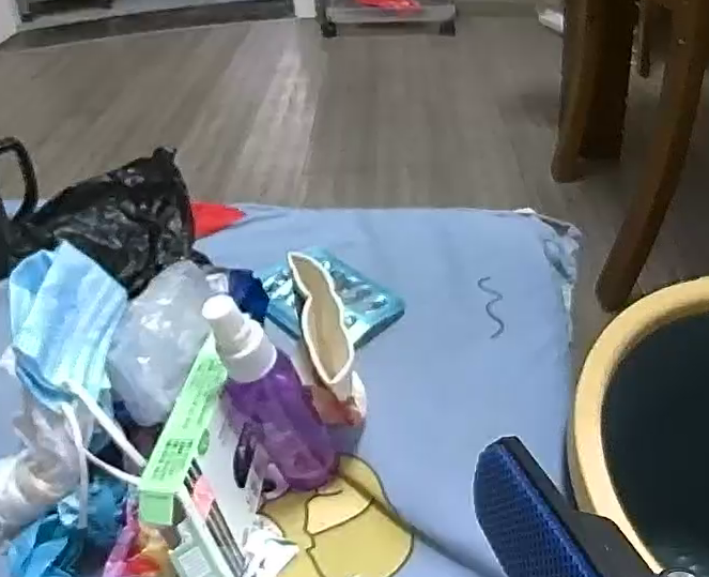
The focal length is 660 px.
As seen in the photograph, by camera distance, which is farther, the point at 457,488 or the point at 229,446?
the point at 457,488

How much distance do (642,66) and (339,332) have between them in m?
1.332

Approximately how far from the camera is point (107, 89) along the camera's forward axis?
1441 mm

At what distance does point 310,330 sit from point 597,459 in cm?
15.7

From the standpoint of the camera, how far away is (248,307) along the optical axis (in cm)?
37.8

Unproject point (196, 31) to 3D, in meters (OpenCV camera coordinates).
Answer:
(-0.427, -0.730, 1.728)

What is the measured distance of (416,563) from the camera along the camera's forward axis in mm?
296

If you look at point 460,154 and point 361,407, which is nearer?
point 361,407

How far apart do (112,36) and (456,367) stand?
5.922 ft

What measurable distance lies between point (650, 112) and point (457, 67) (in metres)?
0.440

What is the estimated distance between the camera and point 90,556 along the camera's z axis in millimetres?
298

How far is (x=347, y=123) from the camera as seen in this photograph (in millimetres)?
1193

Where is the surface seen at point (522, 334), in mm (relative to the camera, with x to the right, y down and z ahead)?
(107, 29, 406)

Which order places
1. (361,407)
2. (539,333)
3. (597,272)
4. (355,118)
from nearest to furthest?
(361,407) → (539,333) → (597,272) → (355,118)

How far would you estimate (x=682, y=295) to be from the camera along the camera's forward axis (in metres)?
0.387

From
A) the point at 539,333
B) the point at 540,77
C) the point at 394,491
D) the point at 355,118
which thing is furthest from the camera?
the point at 540,77

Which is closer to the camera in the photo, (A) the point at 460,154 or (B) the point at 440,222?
(B) the point at 440,222

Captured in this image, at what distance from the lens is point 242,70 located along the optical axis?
145.2 cm

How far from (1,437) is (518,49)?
1440 millimetres

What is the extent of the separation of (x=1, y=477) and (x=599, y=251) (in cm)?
79.6

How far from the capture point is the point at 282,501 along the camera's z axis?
12.94 inches

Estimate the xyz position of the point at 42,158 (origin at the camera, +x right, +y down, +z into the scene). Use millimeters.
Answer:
(-605, -257, 1170)

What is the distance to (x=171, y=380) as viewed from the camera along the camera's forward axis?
0.288 metres
